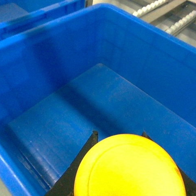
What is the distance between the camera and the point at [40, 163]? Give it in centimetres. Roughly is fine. 30 centimetres
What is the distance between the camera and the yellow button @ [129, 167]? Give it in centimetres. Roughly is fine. 6 centimetres
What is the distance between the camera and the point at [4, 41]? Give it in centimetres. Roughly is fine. 26 centimetres
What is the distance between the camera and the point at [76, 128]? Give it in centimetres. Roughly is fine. 36 centimetres
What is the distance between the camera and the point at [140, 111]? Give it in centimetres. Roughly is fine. 38 centimetres
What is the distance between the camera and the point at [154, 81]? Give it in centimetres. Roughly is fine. 37 centimetres
